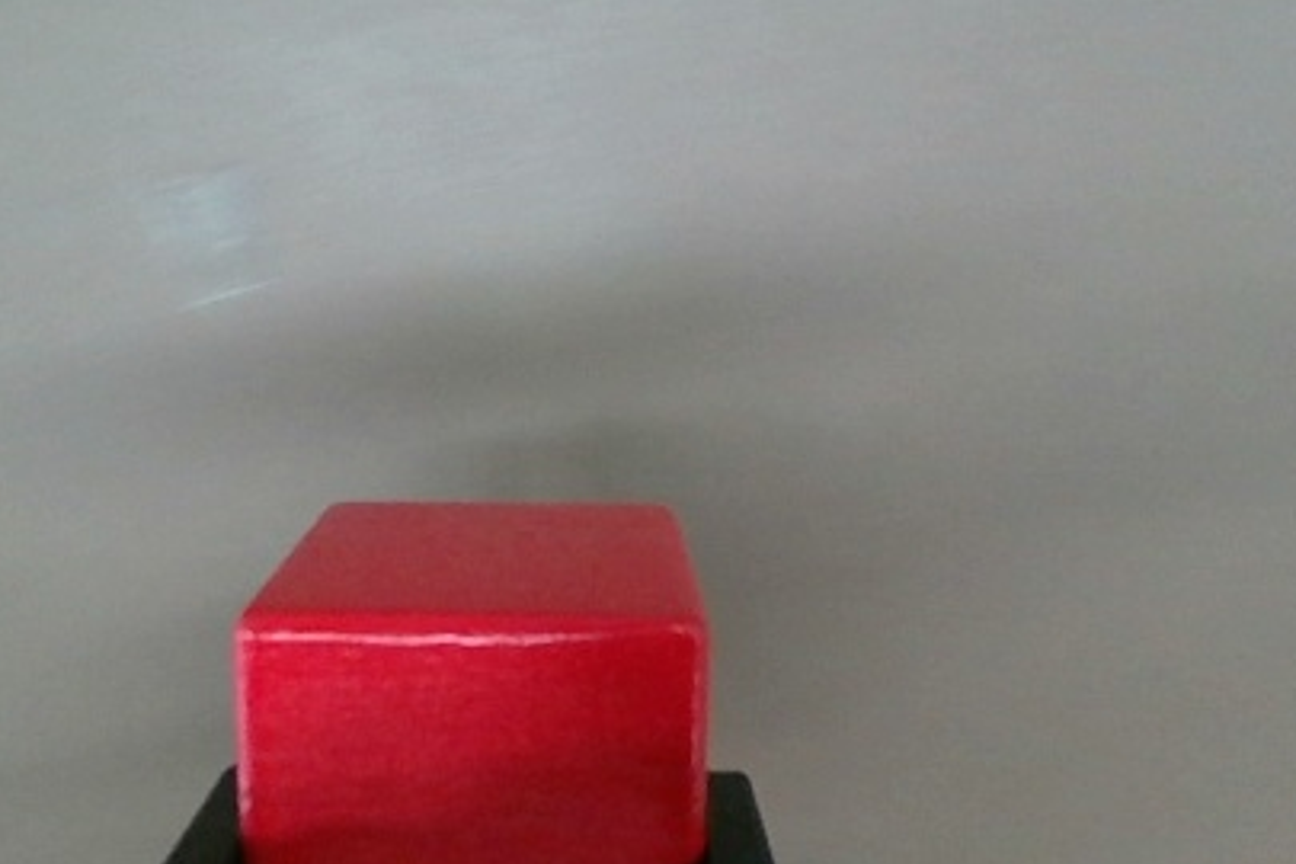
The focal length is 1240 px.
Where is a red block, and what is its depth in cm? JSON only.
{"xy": [468, 680], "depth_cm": 12.9}
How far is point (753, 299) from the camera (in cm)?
30.3
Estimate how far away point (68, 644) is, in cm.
30.9
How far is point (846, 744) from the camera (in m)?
0.322
